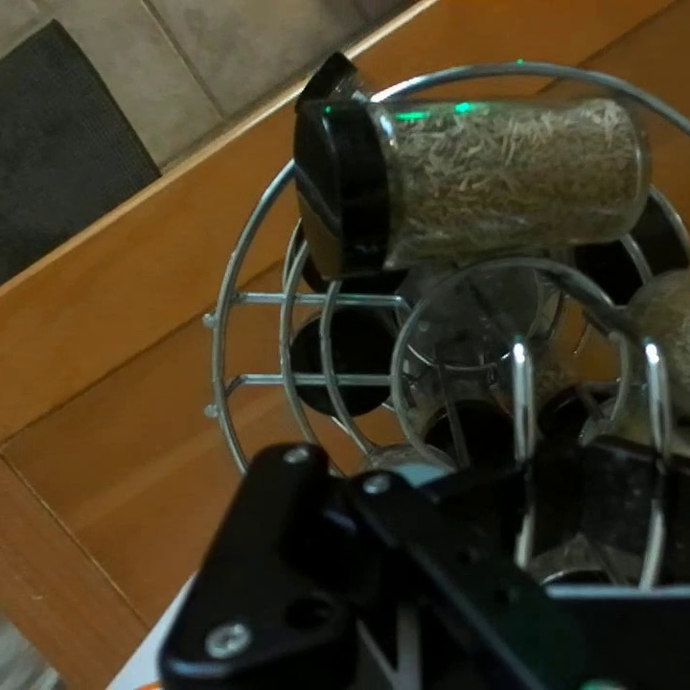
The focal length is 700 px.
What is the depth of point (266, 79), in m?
1.25
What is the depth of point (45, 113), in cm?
125.1
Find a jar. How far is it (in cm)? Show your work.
Position in the image: (438, 180)
Endpoints: (468, 101), (477, 255)
Size in pixels = √((477 - 468)² + (255 - 101)²) = 154 px
Physical size ≈ 4.1 cm
Depth = focal length × physical size / size in pixels = 700 × 4.1 / 154 = 18.6 cm
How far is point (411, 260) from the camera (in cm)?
18.5
